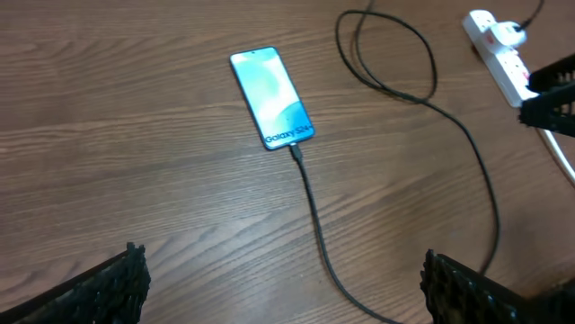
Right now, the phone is 32.9 cm from the gripper tips.
